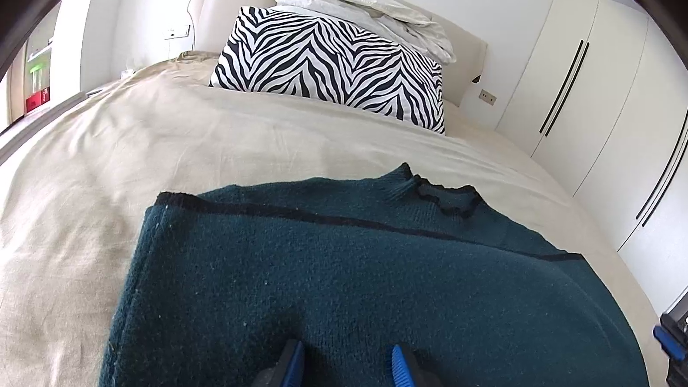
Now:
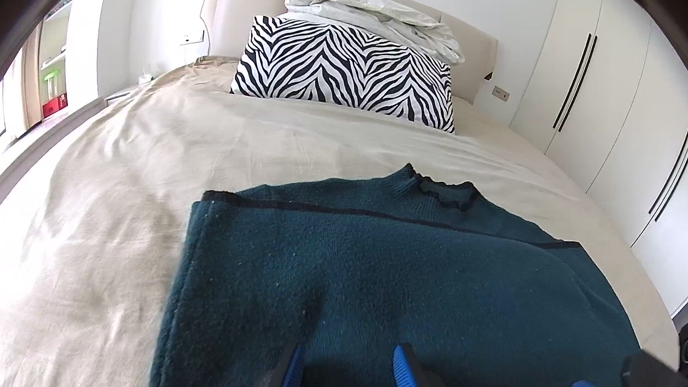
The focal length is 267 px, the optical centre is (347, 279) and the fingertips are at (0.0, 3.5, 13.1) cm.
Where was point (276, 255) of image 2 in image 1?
[244, 282]
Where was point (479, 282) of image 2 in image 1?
[492, 308]
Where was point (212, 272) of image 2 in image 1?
[162, 305]
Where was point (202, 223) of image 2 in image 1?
[152, 234]
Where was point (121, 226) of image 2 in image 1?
[68, 236]
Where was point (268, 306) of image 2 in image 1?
[234, 355]
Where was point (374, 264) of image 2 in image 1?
[369, 298]
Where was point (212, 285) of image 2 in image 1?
[162, 325]
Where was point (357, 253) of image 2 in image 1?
[346, 284]
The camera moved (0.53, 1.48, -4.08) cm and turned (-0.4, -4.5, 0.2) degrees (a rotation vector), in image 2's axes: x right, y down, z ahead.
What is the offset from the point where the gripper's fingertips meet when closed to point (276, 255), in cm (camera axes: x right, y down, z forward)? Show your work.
Match in image 1: (244, 282)
Lens distortion: small
With the camera's turn undone = (244, 282) rotated by (0.4, 4.5, -0.2) degrees = (267, 280)
Parallax in y = 280 - 255 = 25 px
Pixels from centre = 280 - 279 = 1 px
Depth = (focal length * move down - pixels from centre * move ahead) / parallax = (267 * 1.48 - 1 * (-4.08)) / 25 = (395.16 - (-4.08)) / 25 = 399.24 / 25 = 16.0 cm
Right of the camera = (x - centre x) * depth / focal length = (276 - 347) * 16.0 / 267 = -4.3 cm
Down from the camera = (y - centre y) * depth / focal length = (255 - 279) * 16.0 / 267 = -1.4 cm
Offset = (right, down, depth) - fingertips = (-4.3, -1.4, 16.0) - (0.0, 3.5, 13.1) = (-4.3, -4.9, 2.9) cm
Is that point where the fingertips would close? no
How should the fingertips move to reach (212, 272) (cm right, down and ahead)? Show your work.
Match in image 1: (162, 305)
Lens distortion: too large to triangulate
Depth: about 14.4 cm
Right of the camera: about -8.0 cm
Down from the camera: about -0.4 cm
Offset = (right, down, depth) - fingertips = (-8.0, -0.4, 14.4) - (0.0, 3.5, 13.1) = (-8.0, -3.9, 1.3) cm
Is that point where the fingertips would close? no
